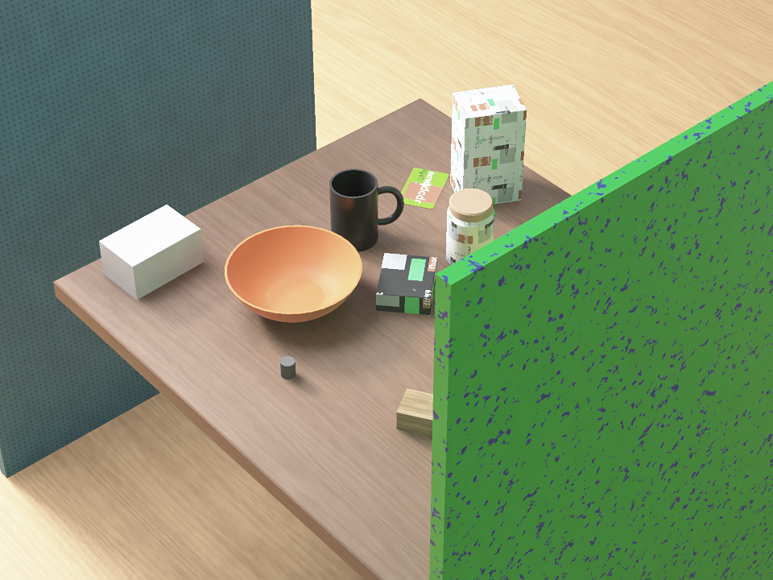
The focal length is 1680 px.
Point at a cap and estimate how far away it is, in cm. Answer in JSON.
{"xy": [287, 367], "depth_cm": 210.2}
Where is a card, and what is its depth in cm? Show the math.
Location: (423, 188)
Opposite edges: (407, 180), (439, 195)
Span in the image = sqrt((439 - 407)^2 + (195 - 180)^2) = 35 px
Physical span: about 5.3 cm
Distance = focal length * physical span / span in the image = 1680 * 5.3 / 35 = 254.4 cm
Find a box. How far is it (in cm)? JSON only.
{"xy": [407, 283], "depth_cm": 220.9}
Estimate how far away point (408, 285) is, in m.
2.207
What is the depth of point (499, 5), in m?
3.956
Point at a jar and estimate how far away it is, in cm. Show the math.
Location: (469, 223)
Opposite edges: (447, 226), (493, 226)
Span in the image = 493 - 447 = 46 px
Physical span: about 6.2 cm
Distance = focal length * physical span / span in the image = 1680 * 6.2 / 46 = 226.4 cm
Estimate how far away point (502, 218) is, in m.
2.361
